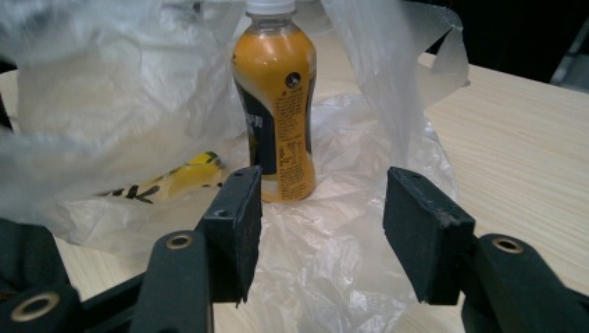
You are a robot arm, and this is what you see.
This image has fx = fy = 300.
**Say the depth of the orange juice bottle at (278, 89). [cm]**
18.7 cm

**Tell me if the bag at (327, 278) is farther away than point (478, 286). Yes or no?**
yes

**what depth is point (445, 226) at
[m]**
0.068 m

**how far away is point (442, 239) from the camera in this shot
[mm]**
69 mm

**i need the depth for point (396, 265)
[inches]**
8.3 in

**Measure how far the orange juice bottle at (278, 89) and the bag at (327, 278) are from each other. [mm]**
129 mm

